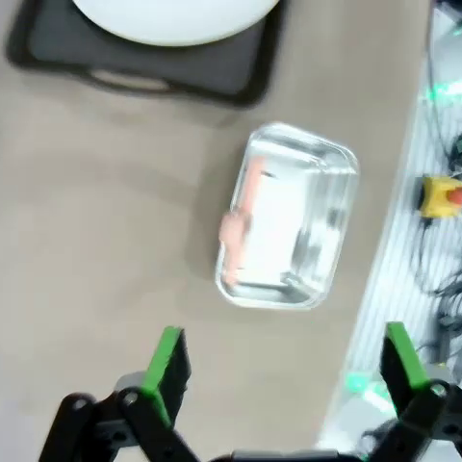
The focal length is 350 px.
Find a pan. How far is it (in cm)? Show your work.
Position in the image: (333, 220)
Endpoints: (260, 308), (312, 133)
Span in the image = sqrt((312 - 260)^2 + (308 - 133)^2) = 183 px
Physical span ≈ 19.0 cm
Distance from the camera = focal length * physical span / span in the image = 350 * 19.0 / 183 = 36.3 cm
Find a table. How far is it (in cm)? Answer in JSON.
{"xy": [87, 241], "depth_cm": 33.0}
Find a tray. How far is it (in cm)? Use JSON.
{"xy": [165, 83], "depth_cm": 32.8}
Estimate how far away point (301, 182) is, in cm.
41.5
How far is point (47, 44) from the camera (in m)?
0.266
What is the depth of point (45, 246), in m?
0.312
